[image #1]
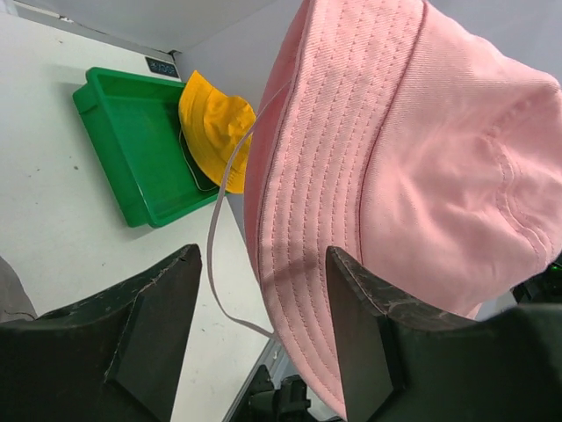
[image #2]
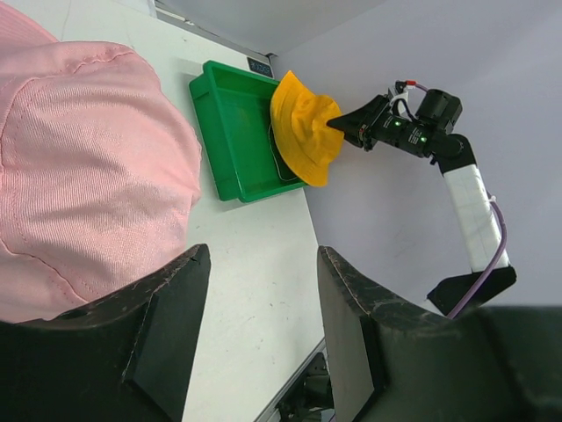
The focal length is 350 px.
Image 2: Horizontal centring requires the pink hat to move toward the right.
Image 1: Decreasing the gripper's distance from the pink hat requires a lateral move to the right.
